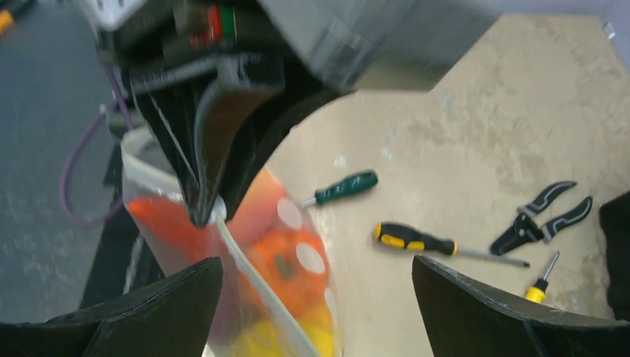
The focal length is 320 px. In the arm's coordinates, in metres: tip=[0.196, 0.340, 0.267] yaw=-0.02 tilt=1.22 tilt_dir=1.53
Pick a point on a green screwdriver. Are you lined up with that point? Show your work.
Green screwdriver: at (362, 180)
Going straight down, the gripper lands at: (304, 316)
Offset right in the image: about 0.072 m
Offset up in the image: about 0.161 m
Image right, in the arm's axes = (cos(yaw), sin(yaw)) = (cos(-0.02), sin(-0.02)) = (1.000, -0.020)
Image up, in the arm's axes = (-sin(yaw), cos(yaw)) = (0.020, 1.000)
Move = offset right * image right + offset up * image up = 0.072 * (1.000, -0.020) + 0.161 * (0.020, 1.000) = (0.075, 0.160) m
New position = tip + move = (0.196, 0.340) + (0.075, 0.160) = (0.271, 0.500) m
Distance to move = sqrt(0.075^2 + 0.160^2) = 0.177 m
Lined up (within 0.02 m)? 0.177 >= 0.02, so no
